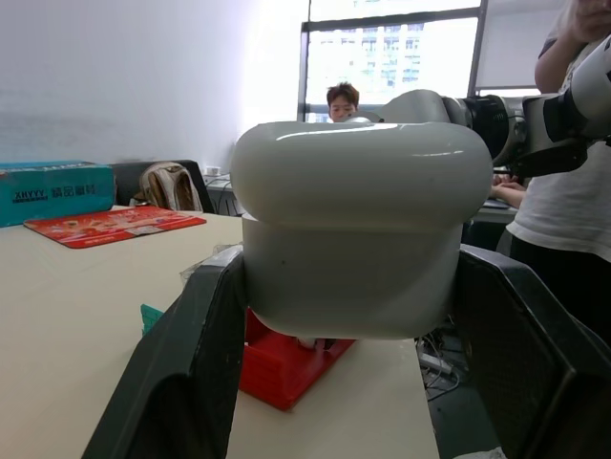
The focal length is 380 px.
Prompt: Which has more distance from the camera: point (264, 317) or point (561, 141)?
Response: Point (561, 141)

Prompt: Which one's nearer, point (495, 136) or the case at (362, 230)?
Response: The case at (362, 230)

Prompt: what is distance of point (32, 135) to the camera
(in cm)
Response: 81.0 centimeters

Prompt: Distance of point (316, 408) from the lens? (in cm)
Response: 25.5 centimeters

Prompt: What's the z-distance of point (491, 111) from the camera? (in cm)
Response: 29.9 centimeters

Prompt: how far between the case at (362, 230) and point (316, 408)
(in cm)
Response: 21.0 centimeters

